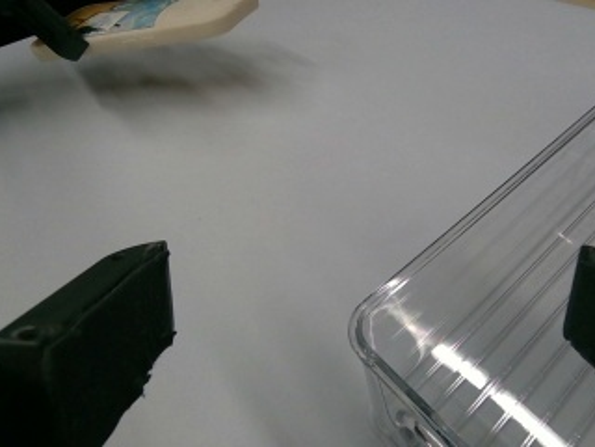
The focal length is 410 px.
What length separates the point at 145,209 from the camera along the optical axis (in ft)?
0.866

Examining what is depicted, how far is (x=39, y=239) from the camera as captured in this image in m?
0.266

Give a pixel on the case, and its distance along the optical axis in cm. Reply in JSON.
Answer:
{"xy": [164, 19], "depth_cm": 28.3}

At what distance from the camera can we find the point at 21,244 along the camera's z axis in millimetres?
266

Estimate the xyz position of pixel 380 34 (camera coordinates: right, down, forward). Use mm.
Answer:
(74, -169, 356)

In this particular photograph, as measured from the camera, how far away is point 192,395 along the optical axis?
0.179 m

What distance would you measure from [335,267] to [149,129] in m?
0.203

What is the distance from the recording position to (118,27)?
294mm

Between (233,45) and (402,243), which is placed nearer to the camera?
(402,243)

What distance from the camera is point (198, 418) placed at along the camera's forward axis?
172mm

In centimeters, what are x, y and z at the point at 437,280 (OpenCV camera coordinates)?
(6.8, 2.7, 19.0)

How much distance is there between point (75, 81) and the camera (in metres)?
0.409

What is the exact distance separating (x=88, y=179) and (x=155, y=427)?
19.1 cm

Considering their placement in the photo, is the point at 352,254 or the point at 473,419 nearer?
the point at 473,419

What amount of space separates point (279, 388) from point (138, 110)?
0.884ft

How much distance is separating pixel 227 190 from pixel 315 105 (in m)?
0.099

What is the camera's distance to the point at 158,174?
285 mm
